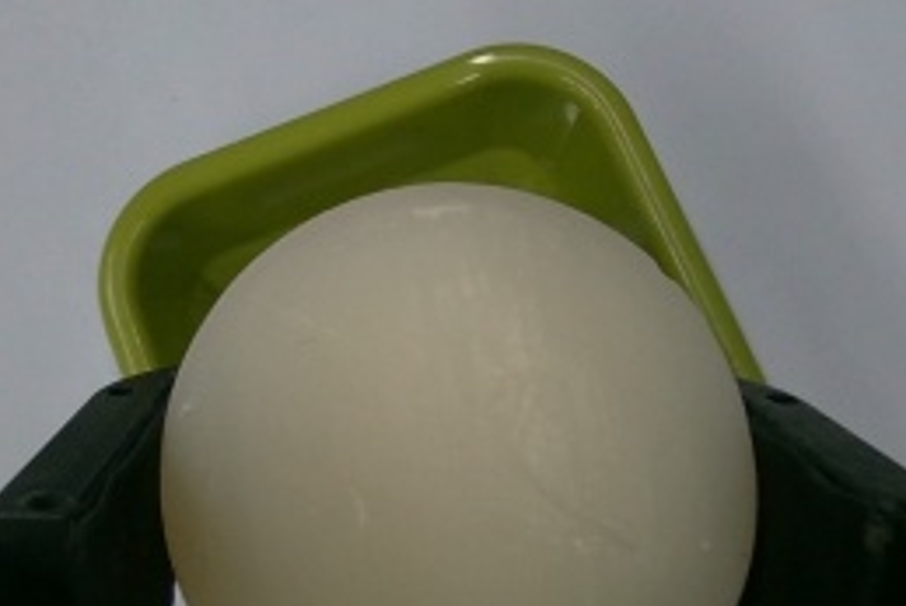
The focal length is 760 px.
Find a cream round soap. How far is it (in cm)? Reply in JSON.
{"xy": [459, 467], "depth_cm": 7.1}
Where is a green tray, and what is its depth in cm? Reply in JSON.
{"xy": [508, 117], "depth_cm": 13.3}
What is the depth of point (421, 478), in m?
0.07
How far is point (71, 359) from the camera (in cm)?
15.8
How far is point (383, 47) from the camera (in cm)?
16.6
